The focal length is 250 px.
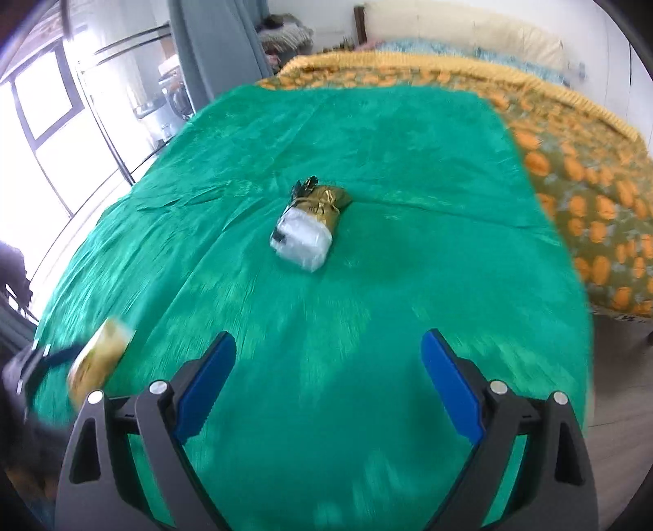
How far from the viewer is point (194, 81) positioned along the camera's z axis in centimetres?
111.2

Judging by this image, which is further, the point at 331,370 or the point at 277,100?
the point at 277,100

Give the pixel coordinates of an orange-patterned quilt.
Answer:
(579, 172)

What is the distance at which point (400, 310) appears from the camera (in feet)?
0.47

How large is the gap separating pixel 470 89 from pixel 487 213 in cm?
52.1

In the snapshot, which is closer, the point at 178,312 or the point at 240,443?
the point at 240,443

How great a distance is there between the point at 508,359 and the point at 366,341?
0.09 meters

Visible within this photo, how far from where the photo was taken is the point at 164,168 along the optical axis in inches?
14.87

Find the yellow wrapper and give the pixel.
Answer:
(100, 361)

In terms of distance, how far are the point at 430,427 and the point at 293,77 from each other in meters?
0.91

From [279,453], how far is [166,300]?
148 mm

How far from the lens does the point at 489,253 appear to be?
15.5 centimetres

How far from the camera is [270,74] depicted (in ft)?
4.76

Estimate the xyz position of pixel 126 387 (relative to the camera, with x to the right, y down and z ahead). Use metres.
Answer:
(-0.152, 0.088, 0.129)

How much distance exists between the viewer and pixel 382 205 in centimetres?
20.3

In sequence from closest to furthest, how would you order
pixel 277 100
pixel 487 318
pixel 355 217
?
pixel 487 318 < pixel 355 217 < pixel 277 100

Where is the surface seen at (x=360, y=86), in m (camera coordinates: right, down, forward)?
(0.085, -0.460, 0.504)

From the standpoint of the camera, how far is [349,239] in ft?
0.61

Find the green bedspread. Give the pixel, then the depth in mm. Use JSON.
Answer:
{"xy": [367, 163], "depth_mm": 249}

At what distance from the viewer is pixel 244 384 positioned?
5.05 inches
